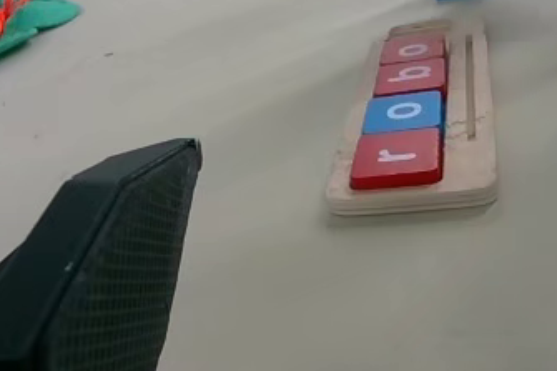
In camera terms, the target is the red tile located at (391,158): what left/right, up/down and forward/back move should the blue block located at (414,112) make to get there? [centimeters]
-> Left by 0.9cm, down by 1.6cm, back by 2.6cm
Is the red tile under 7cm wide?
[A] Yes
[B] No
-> [A]
